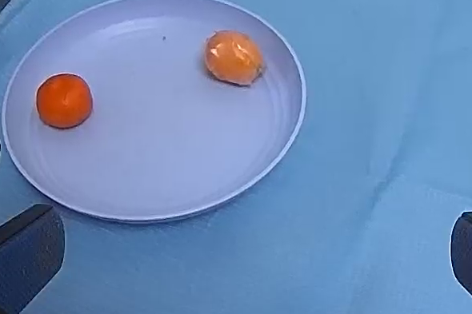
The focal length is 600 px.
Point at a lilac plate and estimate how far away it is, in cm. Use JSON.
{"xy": [112, 201], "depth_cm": 34.3}
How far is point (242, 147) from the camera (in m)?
0.373
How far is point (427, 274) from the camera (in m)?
0.312
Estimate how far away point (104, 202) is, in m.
0.343
